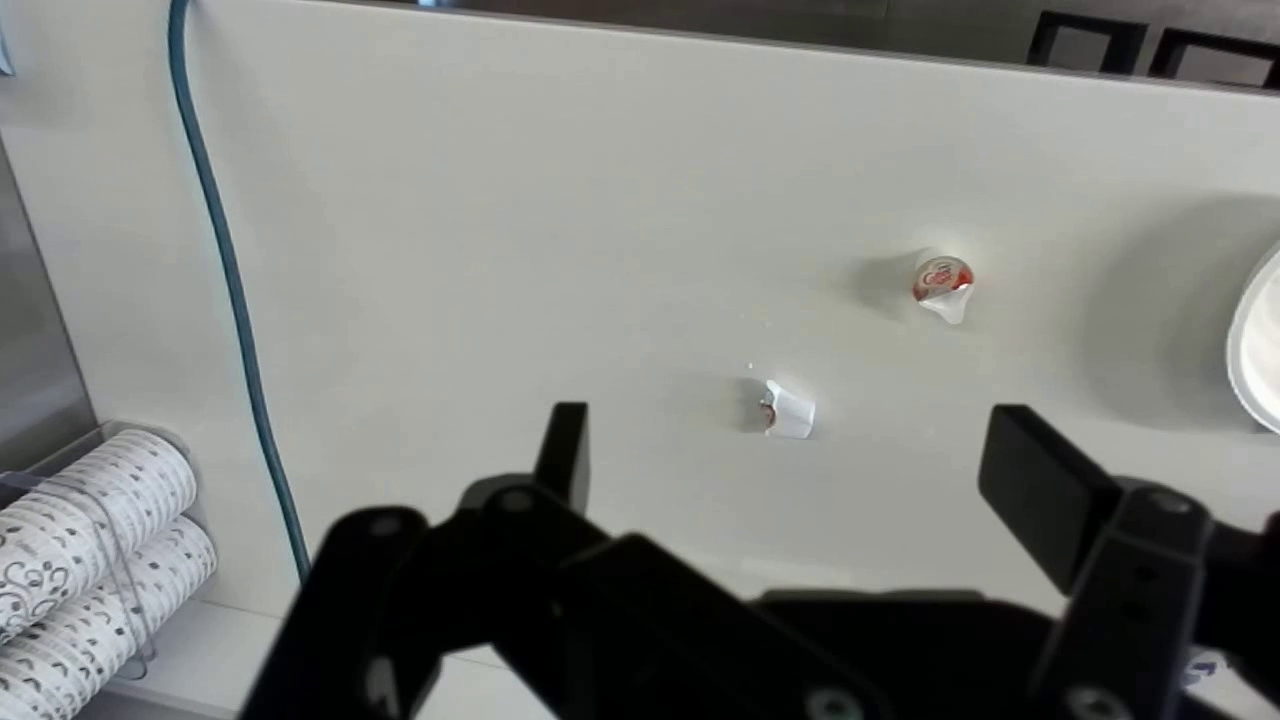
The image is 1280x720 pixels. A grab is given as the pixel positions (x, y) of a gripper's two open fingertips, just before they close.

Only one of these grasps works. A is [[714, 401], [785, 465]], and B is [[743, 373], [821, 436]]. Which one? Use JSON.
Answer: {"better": "B", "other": "misses"}

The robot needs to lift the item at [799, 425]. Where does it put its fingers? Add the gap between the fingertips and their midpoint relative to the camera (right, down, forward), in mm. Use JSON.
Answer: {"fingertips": [[746, 400], [828, 407]], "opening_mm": 58, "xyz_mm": [103, 30, 528]}

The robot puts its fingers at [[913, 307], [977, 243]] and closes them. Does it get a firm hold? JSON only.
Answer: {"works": true}

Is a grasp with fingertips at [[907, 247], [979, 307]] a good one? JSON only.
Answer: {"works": true}

